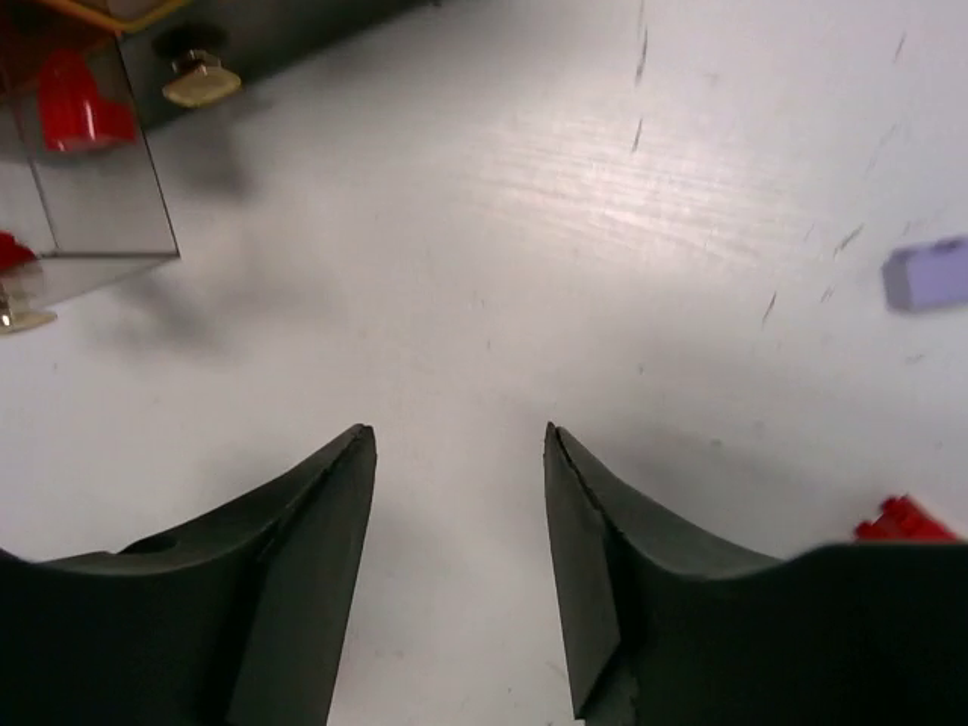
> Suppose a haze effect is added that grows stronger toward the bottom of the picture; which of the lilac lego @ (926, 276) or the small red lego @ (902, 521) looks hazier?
the small red lego
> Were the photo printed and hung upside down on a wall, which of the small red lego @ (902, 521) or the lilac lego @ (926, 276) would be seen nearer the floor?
the lilac lego
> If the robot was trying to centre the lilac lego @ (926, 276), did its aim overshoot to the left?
yes
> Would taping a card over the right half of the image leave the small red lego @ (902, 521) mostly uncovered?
no
